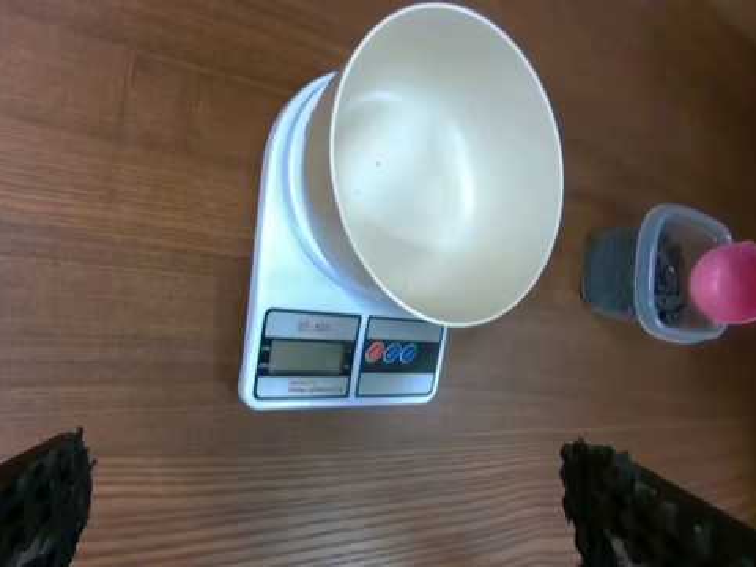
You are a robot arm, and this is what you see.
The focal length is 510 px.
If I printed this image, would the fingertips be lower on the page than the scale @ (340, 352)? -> yes
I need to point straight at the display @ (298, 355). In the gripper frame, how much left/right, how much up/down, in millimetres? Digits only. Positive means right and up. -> -24, -103
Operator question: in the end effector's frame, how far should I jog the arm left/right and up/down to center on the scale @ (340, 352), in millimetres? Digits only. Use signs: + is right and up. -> 1, -110
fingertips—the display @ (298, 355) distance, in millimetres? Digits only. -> 218
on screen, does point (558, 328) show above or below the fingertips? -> above
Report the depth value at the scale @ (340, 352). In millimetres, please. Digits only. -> 327
